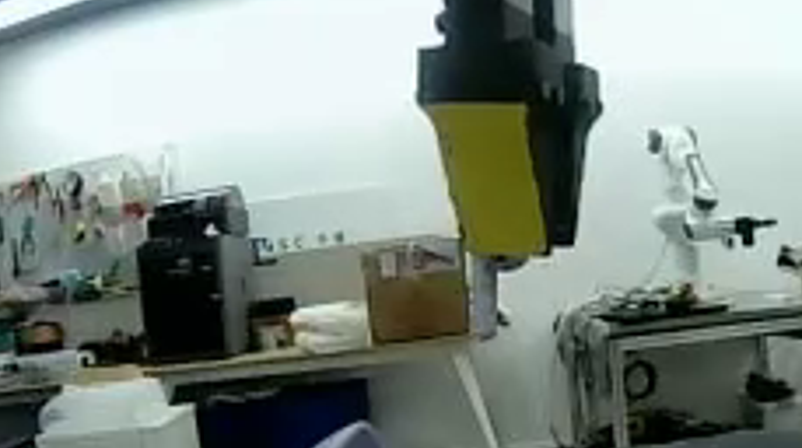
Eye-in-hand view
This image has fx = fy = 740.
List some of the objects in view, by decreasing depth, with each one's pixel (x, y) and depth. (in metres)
black 3D printer: [194, 264]; 2.583 m
cardboard box: [415, 288]; 2.473 m

